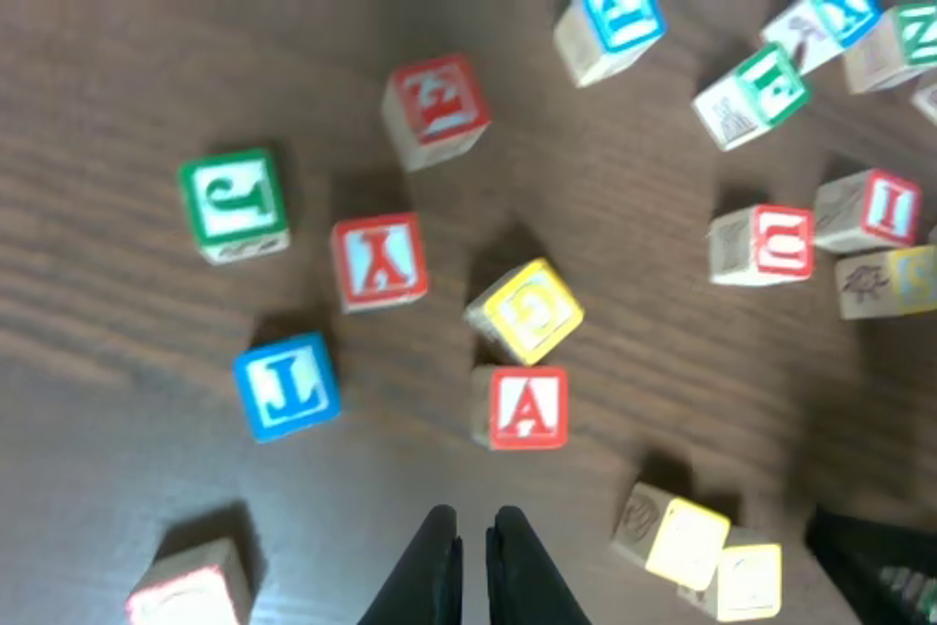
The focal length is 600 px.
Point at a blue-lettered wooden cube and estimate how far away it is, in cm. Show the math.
Location: (285, 375)
Opposite edges: (243, 401), (332, 373)
Size in pixels = sqrt((332 - 243)**2 + (401 - 373)**2) = 93 px
Actual size ~ 3.1 cm
Distance = focal length * actual size / size in pixels = 600 * 3.1 / 93 = 20.0 cm
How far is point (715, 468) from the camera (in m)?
0.28
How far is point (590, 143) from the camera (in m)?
0.27
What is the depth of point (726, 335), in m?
0.28
